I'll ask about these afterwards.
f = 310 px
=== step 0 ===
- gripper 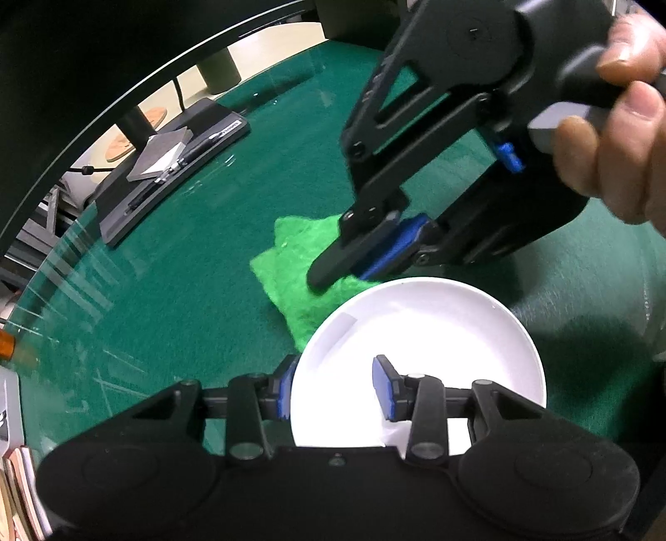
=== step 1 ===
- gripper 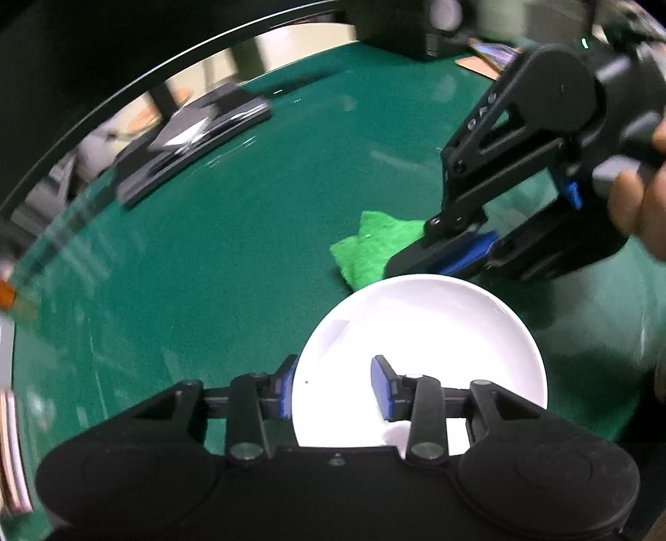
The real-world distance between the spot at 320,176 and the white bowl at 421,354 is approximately 18.8 cm.
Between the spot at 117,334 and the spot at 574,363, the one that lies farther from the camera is the spot at 117,334.
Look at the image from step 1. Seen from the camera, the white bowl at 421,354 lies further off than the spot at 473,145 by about 3.5 cm.
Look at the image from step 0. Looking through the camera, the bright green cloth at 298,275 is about 16.1 cm away.
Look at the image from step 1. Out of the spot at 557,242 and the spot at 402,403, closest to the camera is the spot at 402,403.
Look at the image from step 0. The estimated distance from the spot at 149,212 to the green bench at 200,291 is 15.5 cm.
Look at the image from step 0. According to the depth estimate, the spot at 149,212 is 30.2 cm from the camera.
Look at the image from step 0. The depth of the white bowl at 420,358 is 15.1 cm.
